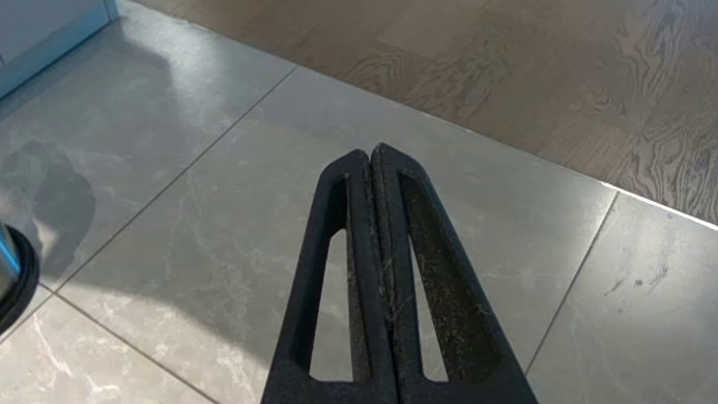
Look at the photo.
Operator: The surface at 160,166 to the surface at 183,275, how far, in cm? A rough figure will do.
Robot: about 22 centimetres
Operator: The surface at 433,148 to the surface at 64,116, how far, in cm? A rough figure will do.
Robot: about 64 centimetres
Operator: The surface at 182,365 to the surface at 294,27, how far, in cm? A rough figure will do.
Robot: about 73 centimetres
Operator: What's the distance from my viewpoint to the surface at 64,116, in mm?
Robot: about 1129 millimetres
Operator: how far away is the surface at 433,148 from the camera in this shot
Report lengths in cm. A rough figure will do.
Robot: about 108 centimetres
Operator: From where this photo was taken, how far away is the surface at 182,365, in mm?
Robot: about 832 millimetres
